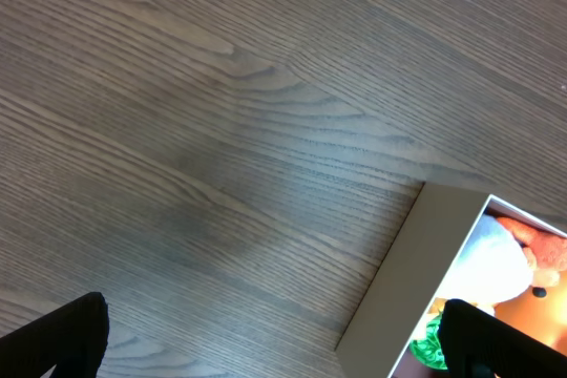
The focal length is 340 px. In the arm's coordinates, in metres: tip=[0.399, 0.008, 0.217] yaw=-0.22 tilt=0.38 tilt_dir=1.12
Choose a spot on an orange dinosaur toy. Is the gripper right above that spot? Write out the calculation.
Orange dinosaur toy: pixel (549, 250)
Where the gripper would land: (253, 205)
Offset right in the picture: about 0.220 m
Offset up in the picture: about -0.023 m
Picture right, in the arm's axes = (cos(yaw), sin(yaw)) = (cos(-0.22), sin(-0.22)) = (0.976, -0.218)
Picture up, in the arm's axes = (-sin(yaw), cos(yaw)) = (0.218, 0.976)
Move = offset right * picture right + offset up * picture up = 0.220 * (0.976, -0.218) + (-0.023) * (0.218, 0.976) = (0.210, -0.070) m
Target = tip + move = (0.399, 0.008) + (0.210, -0.070) = (0.609, -0.062) m
Length of the move = sqrt(0.210^2 + (-0.070)^2) = 0.221 m
Lined up (within 0.02 m)? 0.221 >= 0.02, so no
